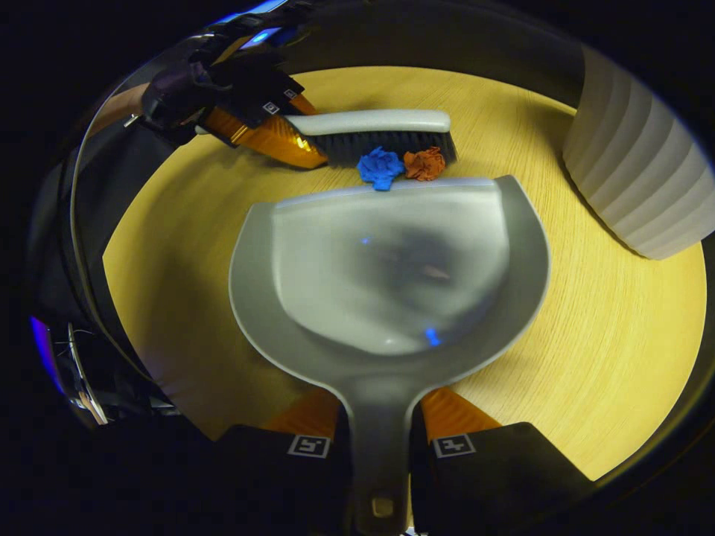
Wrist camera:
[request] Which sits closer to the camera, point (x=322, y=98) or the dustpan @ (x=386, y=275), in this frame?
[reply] the dustpan @ (x=386, y=275)
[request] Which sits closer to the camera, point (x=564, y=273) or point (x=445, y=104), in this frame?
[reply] point (x=564, y=273)
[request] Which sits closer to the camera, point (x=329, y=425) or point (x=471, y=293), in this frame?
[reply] point (x=329, y=425)
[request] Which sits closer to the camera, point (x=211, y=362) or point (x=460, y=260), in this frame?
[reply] point (x=460, y=260)
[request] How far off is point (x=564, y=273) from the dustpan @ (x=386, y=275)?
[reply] 14.1 cm
